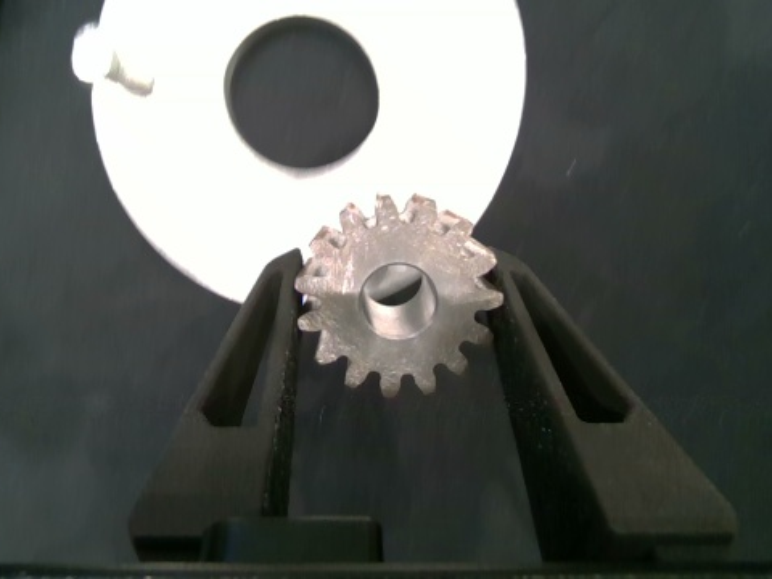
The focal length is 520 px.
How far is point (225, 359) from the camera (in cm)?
8.8
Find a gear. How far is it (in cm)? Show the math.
Pixel: (394, 320)
Edges: (318, 232), (459, 343)
Span in pixels = √((459 - 318)² + (343 - 232)²) = 179 px
Actual span ≈ 3.6 cm
Distance = focal length · actual span / span in pixels = 520 · 3.6 / 179 = 10.5 cm
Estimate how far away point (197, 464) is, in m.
0.07
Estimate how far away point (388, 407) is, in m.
0.19
